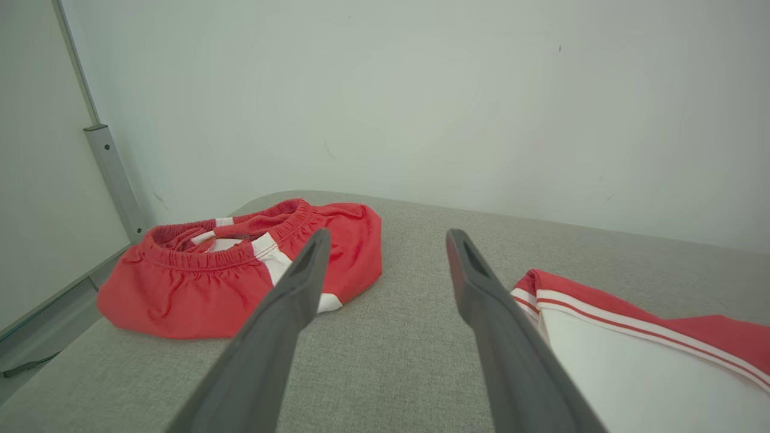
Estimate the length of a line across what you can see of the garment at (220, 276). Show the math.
Physical size: about 22.2 cm
Opposite edges: (98, 301), (379, 244)
Apparent size = sqrt((379 - 98)^2 + (301 - 244)^2) = 287 px
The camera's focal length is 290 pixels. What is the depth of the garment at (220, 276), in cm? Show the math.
Depth = focal length * physical size / apparent size = 290 * 22.2 / 287 = 22.4 cm
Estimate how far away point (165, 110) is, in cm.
58.0
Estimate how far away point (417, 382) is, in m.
0.184
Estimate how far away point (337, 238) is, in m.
0.269
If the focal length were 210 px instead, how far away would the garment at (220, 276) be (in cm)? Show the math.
Depth = focal length * physical size / apparent size = 210 * 22.2 / 287 = 16.2 cm
